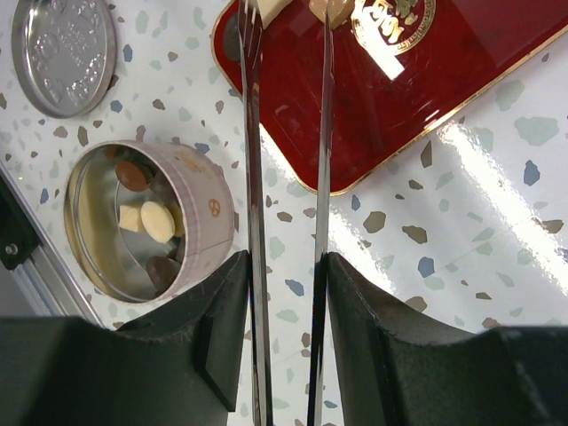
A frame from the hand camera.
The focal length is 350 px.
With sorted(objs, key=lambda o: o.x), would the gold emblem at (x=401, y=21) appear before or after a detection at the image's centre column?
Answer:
After.
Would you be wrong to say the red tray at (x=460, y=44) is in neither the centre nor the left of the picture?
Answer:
No.
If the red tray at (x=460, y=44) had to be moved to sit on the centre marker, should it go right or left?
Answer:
Left.
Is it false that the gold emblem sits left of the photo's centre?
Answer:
Yes.
